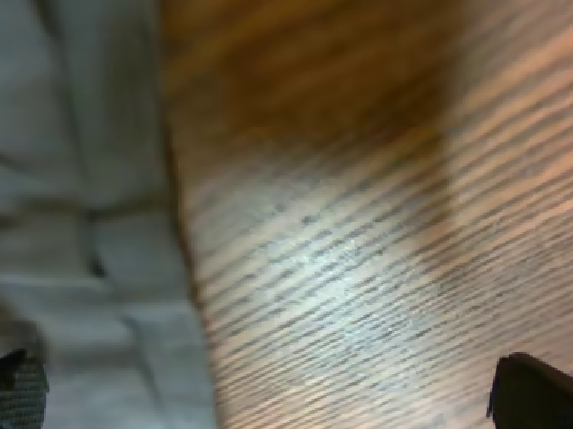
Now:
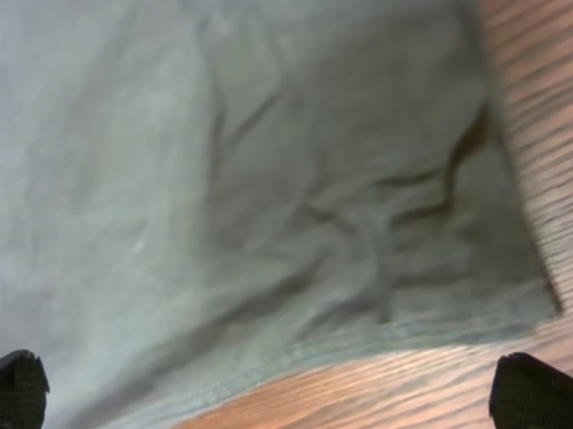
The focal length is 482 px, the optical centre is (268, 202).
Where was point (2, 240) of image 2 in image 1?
out of view
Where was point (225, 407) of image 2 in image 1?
out of view
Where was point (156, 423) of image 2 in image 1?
out of view
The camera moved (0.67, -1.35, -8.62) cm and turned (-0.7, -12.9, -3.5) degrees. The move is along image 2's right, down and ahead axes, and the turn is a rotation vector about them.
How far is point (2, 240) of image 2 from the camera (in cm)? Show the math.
In image 1: out of view, so can't triangulate
Depth by eye: about 22.4 cm
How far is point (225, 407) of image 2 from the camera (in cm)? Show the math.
In image 1: out of view, so can't triangulate
Depth by eye: about 24.6 cm
